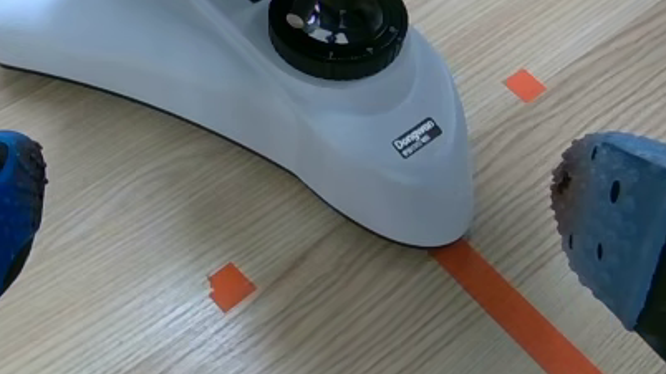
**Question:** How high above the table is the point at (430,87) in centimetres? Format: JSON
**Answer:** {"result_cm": 6.2}

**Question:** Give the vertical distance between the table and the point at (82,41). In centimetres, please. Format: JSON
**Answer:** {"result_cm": 4.6}

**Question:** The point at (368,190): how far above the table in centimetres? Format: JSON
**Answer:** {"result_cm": 4.3}

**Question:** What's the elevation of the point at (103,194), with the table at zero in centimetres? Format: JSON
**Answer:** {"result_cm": 0.0}

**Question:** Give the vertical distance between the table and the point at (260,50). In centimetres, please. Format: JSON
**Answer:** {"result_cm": 7.3}

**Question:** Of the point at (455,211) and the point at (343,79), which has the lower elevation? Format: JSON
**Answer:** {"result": "point at (455,211)"}

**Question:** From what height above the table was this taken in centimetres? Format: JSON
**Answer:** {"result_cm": 30.1}

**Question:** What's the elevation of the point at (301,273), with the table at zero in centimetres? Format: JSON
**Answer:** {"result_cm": 0.0}

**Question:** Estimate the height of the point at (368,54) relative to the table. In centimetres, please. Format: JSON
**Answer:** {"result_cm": 8.5}

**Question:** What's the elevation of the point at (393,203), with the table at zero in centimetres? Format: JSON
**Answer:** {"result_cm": 4.0}

